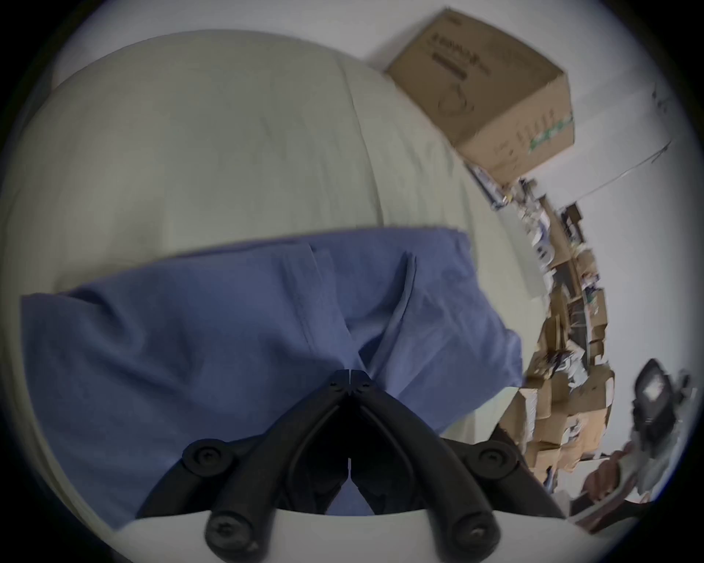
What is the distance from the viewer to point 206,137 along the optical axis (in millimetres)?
124

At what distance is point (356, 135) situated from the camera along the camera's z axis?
0.756 ft

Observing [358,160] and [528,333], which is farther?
[528,333]

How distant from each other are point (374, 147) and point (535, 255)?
526 millimetres

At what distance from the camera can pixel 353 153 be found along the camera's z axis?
0.690ft

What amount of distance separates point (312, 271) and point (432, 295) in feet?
0.370

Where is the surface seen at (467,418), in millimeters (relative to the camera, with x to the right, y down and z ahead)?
(128, 152, 177)

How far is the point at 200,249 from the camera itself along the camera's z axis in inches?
4.11

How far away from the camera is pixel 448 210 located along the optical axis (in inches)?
11.19

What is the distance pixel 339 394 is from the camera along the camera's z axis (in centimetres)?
8.1

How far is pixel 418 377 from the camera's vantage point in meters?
0.148

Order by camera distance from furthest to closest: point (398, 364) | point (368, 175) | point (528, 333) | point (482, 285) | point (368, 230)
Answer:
point (528, 333), point (482, 285), point (368, 175), point (368, 230), point (398, 364)

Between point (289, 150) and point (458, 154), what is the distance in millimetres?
561

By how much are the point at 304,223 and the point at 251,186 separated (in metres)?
0.051

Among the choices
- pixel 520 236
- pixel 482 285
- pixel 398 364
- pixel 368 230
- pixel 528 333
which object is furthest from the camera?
pixel 520 236

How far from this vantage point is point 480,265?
0.934ft

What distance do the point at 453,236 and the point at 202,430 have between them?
1.011ft

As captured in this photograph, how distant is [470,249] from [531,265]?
0.371m

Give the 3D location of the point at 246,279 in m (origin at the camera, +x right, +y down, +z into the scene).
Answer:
(-0.063, -0.001, 0.113)

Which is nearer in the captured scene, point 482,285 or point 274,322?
point 274,322

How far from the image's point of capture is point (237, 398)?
0.311 ft

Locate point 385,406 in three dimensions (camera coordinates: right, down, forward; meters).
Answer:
(0.013, 0.049, 0.072)

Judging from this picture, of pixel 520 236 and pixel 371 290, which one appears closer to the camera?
pixel 371 290
